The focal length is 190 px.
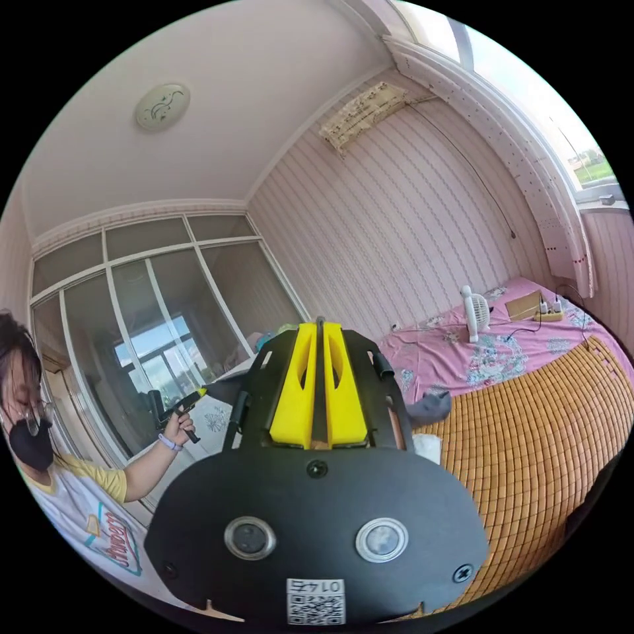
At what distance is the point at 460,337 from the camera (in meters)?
0.91

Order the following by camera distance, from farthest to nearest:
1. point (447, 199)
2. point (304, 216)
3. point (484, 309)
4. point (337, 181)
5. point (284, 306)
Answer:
point (284, 306) > point (304, 216) > point (337, 181) > point (447, 199) > point (484, 309)

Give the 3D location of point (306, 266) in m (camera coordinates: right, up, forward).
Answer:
(-0.133, 0.620, 1.972)

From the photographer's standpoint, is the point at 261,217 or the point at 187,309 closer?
the point at 187,309

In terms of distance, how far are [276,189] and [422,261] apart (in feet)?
5.73

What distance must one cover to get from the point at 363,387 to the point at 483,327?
1140 millimetres

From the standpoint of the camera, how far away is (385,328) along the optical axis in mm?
1756

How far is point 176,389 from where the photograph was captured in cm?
106.7

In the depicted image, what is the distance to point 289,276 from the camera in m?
2.13

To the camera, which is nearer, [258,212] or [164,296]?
[164,296]

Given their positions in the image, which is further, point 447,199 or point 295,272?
point 295,272

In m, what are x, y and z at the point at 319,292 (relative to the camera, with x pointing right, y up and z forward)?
(0.012, 0.330, 2.006)

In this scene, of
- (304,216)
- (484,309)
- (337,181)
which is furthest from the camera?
(304,216)

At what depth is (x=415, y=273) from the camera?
1.43 metres

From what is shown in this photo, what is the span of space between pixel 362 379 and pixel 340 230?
1.81 m

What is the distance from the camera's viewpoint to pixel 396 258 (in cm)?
147.3

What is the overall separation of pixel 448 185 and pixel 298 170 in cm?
146.4

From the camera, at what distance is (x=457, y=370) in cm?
70.8

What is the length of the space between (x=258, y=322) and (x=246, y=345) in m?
0.34

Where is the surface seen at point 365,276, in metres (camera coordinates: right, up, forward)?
(0.446, 0.440, 1.680)

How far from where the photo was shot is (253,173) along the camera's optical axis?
1.65 meters

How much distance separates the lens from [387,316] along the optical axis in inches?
67.14

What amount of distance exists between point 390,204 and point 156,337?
216.2cm
